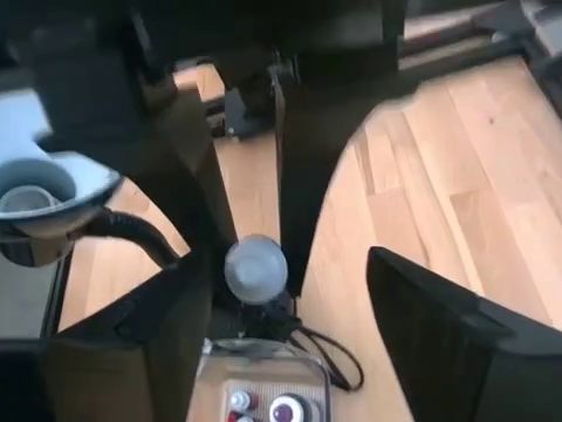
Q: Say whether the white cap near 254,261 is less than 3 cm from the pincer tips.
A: Yep.
